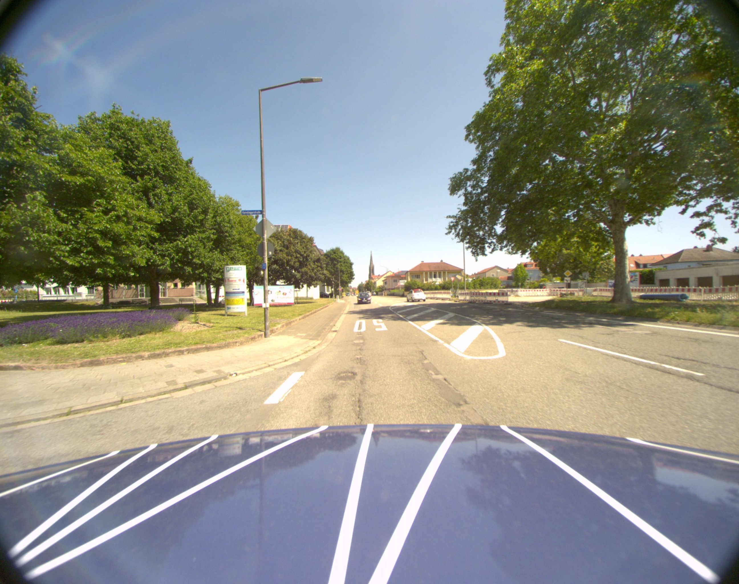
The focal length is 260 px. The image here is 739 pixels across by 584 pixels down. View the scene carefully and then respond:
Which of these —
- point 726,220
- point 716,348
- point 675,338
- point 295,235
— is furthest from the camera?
point 295,235

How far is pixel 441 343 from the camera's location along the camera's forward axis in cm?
803

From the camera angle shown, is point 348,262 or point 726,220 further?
point 348,262

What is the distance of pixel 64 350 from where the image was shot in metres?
6.86

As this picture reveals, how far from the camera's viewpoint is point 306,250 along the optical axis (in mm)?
30984

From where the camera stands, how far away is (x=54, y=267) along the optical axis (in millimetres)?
9137

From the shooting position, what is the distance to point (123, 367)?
572 cm

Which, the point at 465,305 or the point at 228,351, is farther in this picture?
the point at 465,305

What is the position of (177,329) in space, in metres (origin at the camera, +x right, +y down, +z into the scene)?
(-7.31, 1.31, 9.82)

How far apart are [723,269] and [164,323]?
49346 millimetres

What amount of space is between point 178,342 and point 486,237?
65.8 feet

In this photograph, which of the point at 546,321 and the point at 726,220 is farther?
the point at 726,220

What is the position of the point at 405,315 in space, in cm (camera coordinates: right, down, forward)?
(223, 135, 1692)

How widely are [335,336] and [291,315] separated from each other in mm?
5500

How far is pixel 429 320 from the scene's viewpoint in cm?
1412

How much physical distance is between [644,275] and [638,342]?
153 feet

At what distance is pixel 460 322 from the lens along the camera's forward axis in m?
12.5

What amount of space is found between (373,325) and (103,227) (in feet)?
38.1

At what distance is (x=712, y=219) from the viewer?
541 inches

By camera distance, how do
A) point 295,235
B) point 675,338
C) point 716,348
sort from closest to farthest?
point 716,348
point 675,338
point 295,235

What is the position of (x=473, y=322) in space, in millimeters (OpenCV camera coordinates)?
(4779, 1302, 12081)

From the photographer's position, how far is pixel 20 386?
194 inches

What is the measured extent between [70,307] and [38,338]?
3801 centimetres
